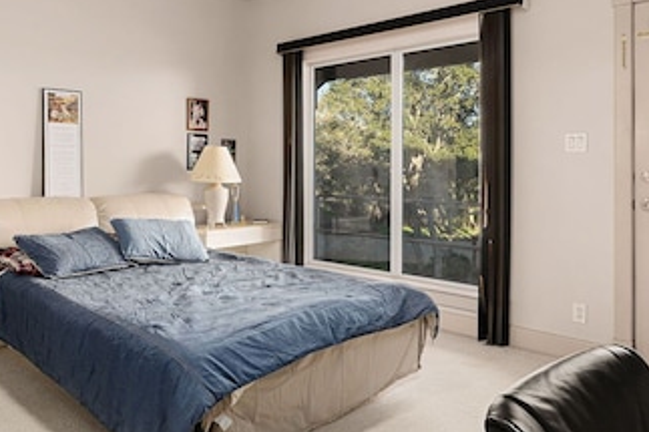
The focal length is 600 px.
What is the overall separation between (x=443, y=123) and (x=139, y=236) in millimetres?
2343

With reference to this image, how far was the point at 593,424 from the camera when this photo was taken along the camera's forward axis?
46.8 inches

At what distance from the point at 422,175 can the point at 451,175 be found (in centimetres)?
24

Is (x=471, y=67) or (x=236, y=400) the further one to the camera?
(x=471, y=67)

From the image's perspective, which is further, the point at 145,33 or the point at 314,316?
the point at 145,33

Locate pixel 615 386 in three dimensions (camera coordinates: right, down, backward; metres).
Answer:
(0.55, 0.32, -1.30)

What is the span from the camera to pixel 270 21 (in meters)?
5.47

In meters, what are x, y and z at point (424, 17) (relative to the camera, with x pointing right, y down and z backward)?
(0.71, -1.45, -4.36)

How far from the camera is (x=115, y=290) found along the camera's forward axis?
315 centimetres

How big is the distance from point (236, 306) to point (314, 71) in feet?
9.97

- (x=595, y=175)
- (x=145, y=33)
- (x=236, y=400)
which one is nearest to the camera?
(x=236, y=400)

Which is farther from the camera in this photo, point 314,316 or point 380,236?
point 380,236

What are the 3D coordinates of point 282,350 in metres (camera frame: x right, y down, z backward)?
(-0.19, 0.54, -2.48)

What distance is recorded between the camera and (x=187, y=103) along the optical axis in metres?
5.18

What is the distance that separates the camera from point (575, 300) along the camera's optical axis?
3.98 meters

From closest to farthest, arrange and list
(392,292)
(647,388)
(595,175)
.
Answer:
(647,388) < (392,292) < (595,175)

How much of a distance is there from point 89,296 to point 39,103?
1919 mm

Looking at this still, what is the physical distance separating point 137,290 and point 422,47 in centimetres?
281

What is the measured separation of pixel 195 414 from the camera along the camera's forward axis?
208 cm

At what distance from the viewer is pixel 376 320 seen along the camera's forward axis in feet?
9.74

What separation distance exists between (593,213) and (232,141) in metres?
3.12

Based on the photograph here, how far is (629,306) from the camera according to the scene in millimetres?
3771

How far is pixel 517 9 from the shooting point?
402 centimetres
